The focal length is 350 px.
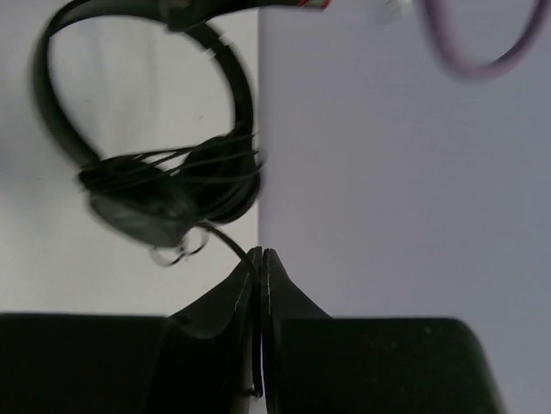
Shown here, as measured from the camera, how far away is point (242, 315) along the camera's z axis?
7.7 cm

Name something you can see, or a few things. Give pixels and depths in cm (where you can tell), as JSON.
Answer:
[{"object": "thick purple cable", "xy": [476, 69]}, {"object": "black over-ear headphones", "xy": [161, 196], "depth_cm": 22.8}, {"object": "pale lilac wall panel", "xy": [392, 173], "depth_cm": 57.9}]

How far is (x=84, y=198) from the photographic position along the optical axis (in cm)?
35.3

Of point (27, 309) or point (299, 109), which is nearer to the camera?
point (27, 309)

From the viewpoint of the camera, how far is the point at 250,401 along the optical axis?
0.088 meters

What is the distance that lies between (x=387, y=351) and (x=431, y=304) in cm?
64.2

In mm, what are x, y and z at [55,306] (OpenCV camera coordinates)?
(-216, 98, 338)

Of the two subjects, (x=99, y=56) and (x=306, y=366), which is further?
(x=99, y=56)

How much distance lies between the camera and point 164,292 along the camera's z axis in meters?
0.478

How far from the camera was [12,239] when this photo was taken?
29.6 cm

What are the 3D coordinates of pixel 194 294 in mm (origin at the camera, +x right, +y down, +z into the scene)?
(-127, 137, 542)

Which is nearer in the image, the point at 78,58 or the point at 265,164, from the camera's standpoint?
the point at 78,58

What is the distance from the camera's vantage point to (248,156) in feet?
0.871

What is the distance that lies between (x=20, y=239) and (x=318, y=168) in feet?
1.502

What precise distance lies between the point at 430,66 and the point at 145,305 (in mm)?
530

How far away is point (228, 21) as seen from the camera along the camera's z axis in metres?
0.538

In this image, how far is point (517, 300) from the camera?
1.753 feet

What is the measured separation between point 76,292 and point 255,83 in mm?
451
